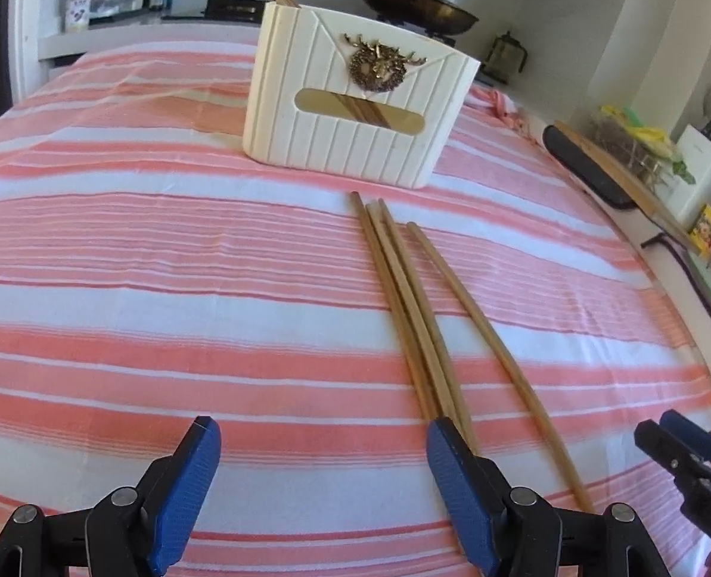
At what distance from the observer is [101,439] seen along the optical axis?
10.3cm

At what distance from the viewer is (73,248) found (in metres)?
0.158

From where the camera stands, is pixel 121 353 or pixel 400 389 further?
pixel 400 389

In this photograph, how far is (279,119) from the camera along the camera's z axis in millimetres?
242

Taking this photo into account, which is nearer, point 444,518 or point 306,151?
point 444,518

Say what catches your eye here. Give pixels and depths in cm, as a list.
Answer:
- white ribbed utensil holder [360, 113]: 24.7 cm

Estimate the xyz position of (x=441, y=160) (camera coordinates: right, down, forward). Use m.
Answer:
(0.094, -0.139, 0.374)

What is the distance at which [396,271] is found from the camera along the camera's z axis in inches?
8.32

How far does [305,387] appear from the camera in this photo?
0.147 metres

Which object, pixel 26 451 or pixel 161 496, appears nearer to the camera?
pixel 161 496

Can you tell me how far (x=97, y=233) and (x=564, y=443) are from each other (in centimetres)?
28.6

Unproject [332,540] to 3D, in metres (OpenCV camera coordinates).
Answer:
(-0.006, 0.087, 0.106)

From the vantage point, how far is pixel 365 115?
24.9 centimetres

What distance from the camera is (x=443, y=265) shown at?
23.0cm

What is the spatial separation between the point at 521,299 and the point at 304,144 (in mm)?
192

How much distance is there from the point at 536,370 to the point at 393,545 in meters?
0.136

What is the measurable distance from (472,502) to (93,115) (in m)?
0.416

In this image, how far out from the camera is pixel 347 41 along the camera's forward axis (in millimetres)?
205
